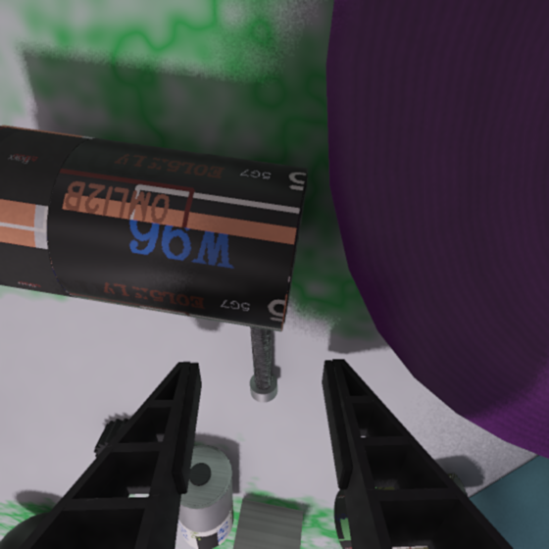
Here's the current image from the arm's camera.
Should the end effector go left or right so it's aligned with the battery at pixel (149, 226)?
left
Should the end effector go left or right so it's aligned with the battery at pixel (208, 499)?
left
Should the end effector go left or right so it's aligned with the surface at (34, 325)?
left
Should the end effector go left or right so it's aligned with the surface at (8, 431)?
left
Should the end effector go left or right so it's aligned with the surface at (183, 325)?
left
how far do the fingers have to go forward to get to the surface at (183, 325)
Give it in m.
0.016 m
